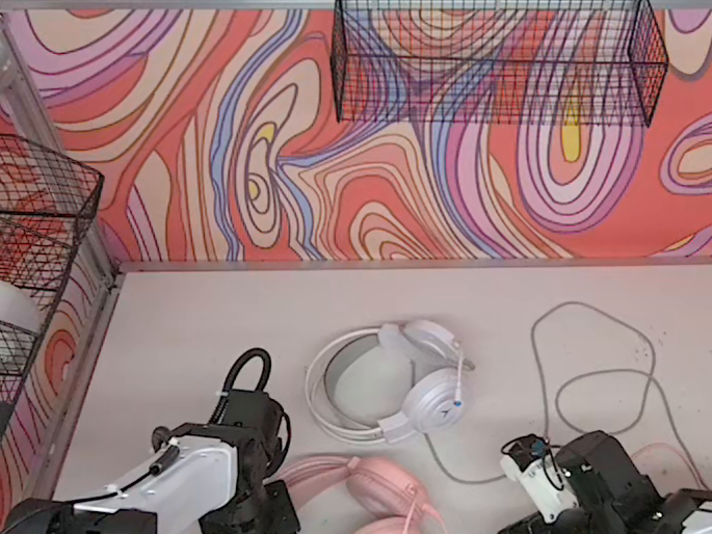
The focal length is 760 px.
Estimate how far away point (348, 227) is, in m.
1.233
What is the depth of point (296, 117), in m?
1.082
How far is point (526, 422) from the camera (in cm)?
104.8
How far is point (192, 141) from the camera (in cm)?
110.7
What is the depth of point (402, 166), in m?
1.151
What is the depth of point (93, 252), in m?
1.219
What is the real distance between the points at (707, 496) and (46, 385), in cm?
91.2
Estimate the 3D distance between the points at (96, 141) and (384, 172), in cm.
41.5
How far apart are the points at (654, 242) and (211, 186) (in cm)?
71.7
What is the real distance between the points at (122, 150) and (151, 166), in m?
0.046
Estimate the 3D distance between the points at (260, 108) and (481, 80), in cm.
31.2
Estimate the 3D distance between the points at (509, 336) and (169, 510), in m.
0.670
